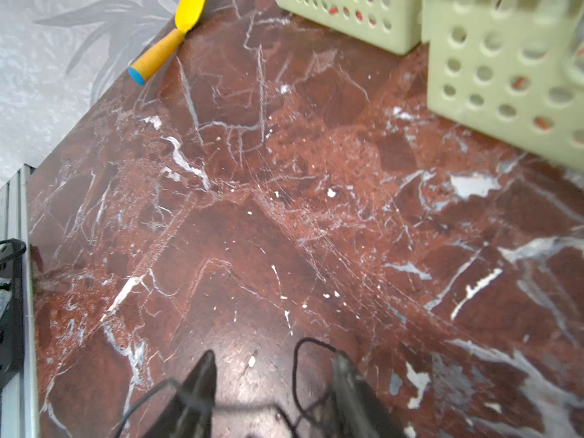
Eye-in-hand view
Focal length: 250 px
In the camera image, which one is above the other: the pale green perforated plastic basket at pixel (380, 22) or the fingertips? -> the pale green perforated plastic basket at pixel (380, 22)
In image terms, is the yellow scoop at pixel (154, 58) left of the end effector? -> yep
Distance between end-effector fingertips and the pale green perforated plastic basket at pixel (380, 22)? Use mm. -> about 225 millimetres
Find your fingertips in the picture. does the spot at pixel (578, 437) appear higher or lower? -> lower
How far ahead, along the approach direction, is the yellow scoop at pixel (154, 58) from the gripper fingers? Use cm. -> about 35.7 centimetres
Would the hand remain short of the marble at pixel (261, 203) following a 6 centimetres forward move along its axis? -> yep
